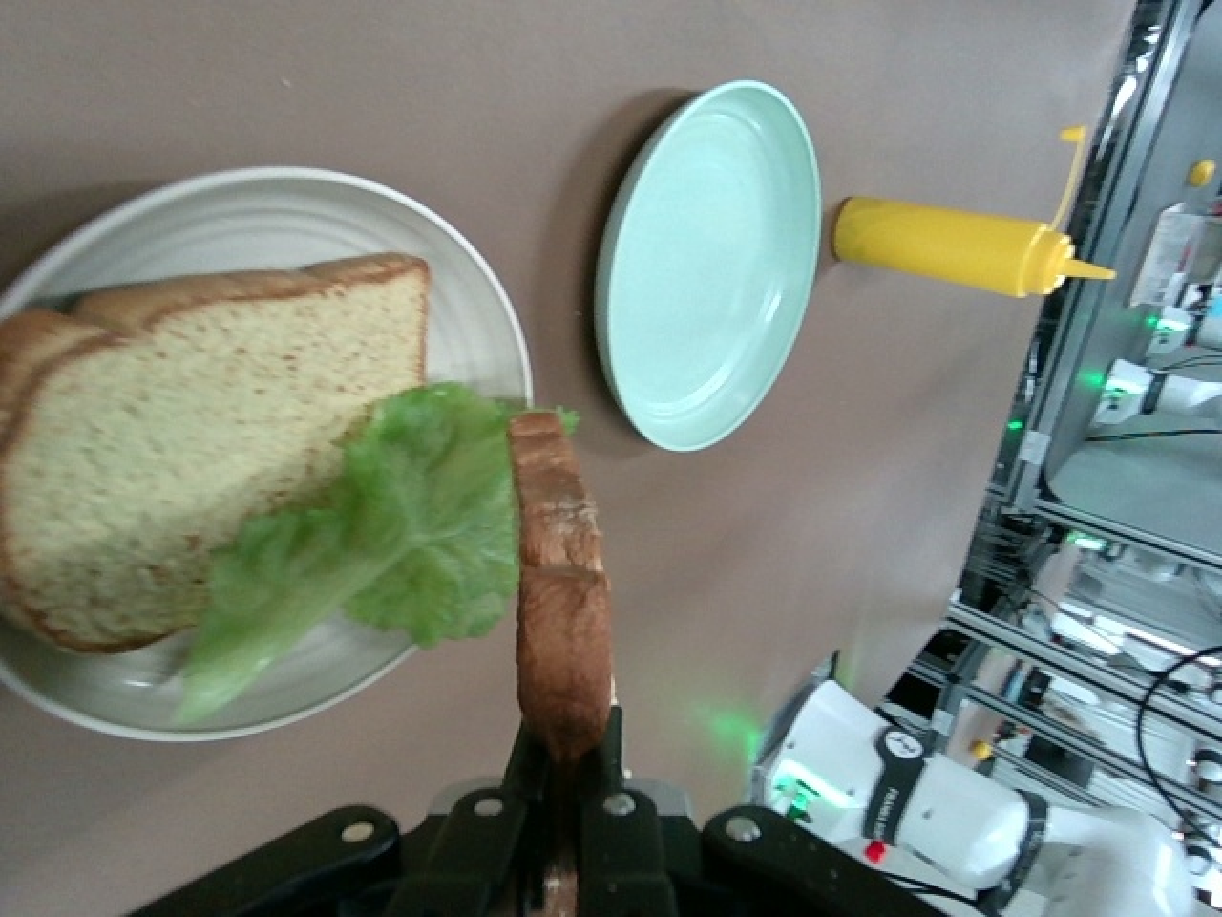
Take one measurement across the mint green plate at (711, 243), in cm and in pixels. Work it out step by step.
Real span ≈ 19.4 cm
Opposite edges: (661, 446), (752, 83)
Span in the image = √((752 - 661)² + (446 - 83)²) = 374 px
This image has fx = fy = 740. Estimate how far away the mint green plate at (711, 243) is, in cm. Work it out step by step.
Distance from the camera = focal length × real span / span in the image = 740 × 19.4 / 374 = 38.4 cm
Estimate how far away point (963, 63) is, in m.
0.630
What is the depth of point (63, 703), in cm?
21.5
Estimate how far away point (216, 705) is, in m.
0.228
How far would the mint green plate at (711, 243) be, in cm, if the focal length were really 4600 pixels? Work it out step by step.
Distance from the camera = focal length × real span / span in the image = 4600 × 19.4 / 374 = 238.6 cm
